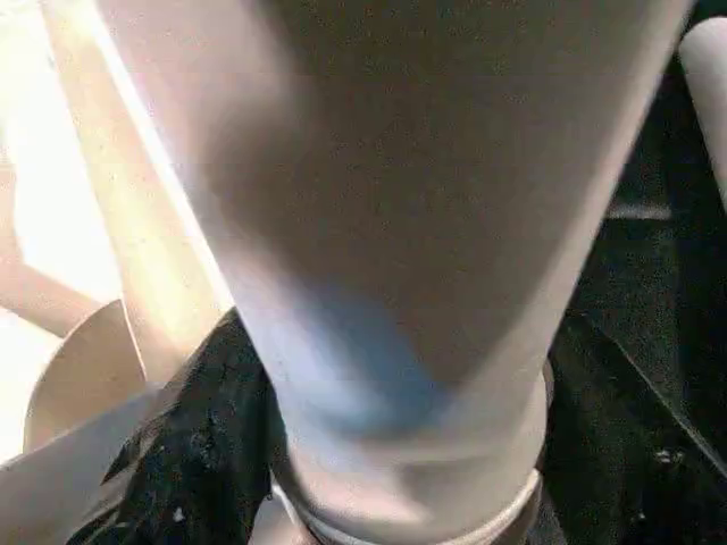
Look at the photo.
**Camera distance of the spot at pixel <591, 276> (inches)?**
~7.3in

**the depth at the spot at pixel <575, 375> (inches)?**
~2.9in

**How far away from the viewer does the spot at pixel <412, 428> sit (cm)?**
~6.5cm

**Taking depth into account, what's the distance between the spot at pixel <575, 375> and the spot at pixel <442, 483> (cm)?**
~2.8cm

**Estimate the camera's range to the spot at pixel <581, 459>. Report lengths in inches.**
~2.9in

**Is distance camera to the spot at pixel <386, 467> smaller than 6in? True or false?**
true

